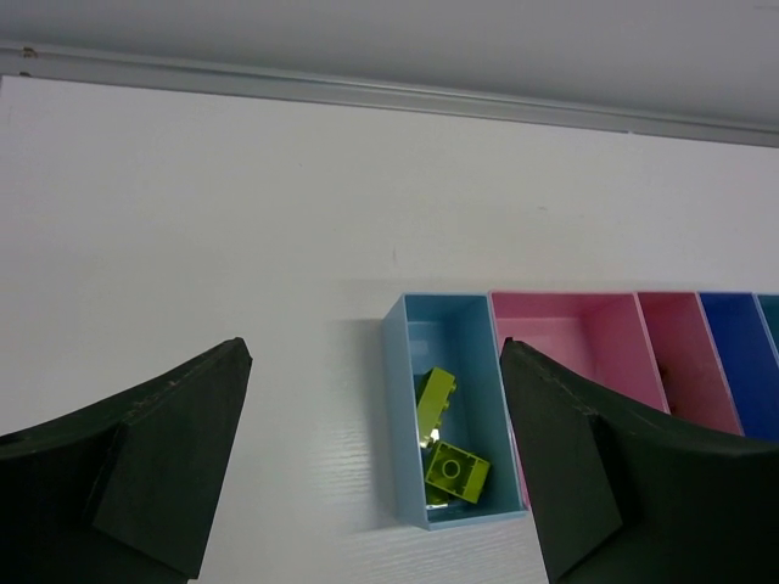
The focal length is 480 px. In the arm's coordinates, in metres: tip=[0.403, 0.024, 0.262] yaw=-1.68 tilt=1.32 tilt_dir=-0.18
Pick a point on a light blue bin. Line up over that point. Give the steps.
Light blue bin: pixel (444, 331)
Going straight down, the gripper lands at: (302, 452)
Offset right in the image ≈ 0.121 m
Offset up in the image ≈ 0.108 m
Image right, in the arm's axes = (cos(yaw), sin(yaw)) = (cos(-1.68), sin(-1.68)) = (-0.109, -0.994)
Image up, in the arm's axes = (-sin(yaw), cos(yaw)) = (0.994, -0.109)
Move = offset right · image right + offset up · image up = 0.121 · (-0.109, -0.994) + 0.108 · (0.994, -0.109) = (0.094, -0.132) m
Target = tip + move = (0.403, 0.024) + (0.094, -0.132) = (0.497, -0.108) m
Length of the move = √(0.094² + (-0.132)²) = 0.162 m
Lined up before the move (within 0.02 m)? 0.162 ≥ 0.02, so no
